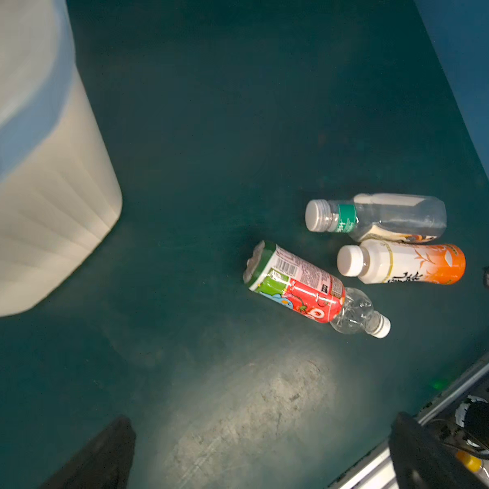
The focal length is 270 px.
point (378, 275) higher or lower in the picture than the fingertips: higher
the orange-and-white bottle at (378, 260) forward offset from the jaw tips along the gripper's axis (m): 0.262
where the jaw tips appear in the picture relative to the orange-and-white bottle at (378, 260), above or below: below
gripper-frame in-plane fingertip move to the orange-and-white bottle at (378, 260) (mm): right: 156 / down: 82
